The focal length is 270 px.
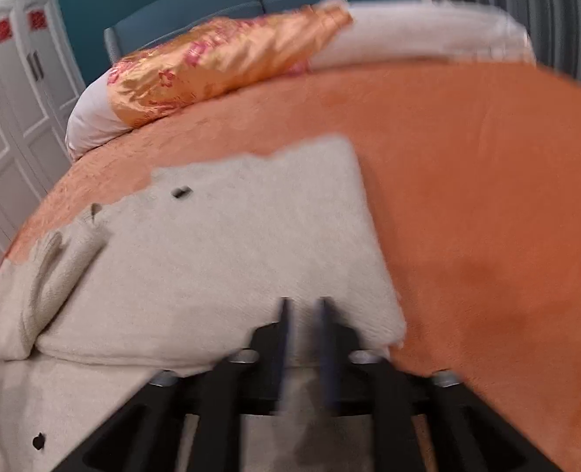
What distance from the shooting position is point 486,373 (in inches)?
3.50

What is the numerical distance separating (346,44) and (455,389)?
2.220 ft

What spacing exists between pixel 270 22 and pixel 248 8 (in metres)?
0.909

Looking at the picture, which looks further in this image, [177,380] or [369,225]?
[369,225]

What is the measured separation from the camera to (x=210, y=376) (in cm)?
7.0

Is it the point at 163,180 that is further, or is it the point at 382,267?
the point at 163,180

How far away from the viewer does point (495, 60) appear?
50.2cm

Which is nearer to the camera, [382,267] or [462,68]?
[382,267]

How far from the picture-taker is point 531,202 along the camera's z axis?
0.146 m

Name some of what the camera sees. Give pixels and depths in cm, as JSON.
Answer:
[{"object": "cream garment", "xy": [227, 248], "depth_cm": 17.3}]

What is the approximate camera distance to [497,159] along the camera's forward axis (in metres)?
0.190

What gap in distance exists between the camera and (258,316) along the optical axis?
0.134 metres

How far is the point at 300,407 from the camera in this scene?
0.104 m

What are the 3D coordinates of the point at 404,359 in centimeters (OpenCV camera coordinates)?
(5.3, 5.9, 11.0)

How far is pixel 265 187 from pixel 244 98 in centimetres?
41.6

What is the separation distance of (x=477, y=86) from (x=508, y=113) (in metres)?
0.131

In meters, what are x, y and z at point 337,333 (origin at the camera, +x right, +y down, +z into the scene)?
(0.017, 0.036, 0.094)

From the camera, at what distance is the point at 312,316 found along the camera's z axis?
126 millimetres
